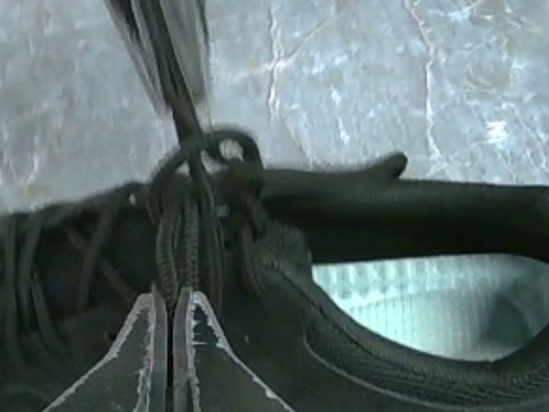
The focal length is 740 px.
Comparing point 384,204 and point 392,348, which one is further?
point 384,204

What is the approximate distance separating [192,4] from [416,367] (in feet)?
0.36

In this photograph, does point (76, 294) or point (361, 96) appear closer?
point (76, 294)

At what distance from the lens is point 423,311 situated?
0.827 feet

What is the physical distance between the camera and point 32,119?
0.34 metres

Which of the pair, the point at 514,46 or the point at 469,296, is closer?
the point at 469,296

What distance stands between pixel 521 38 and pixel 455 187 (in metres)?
0.17

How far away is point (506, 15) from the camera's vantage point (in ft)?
1.24

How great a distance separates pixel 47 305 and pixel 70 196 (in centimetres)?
11.6

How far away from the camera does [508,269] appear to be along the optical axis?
252mm

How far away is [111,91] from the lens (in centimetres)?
34.6

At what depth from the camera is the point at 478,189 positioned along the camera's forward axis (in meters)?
0.22

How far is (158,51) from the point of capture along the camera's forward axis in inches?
5.72

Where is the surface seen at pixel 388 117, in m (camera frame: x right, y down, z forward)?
(0.051, -0.040, 0.345)

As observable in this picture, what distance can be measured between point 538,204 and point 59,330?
136 millimetres

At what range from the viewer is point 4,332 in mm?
213

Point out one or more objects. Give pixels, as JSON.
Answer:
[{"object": "thin black laces", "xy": [200, 207]}]

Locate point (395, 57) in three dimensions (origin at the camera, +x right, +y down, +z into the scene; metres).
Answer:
(0.057, -0.071, 0.362)
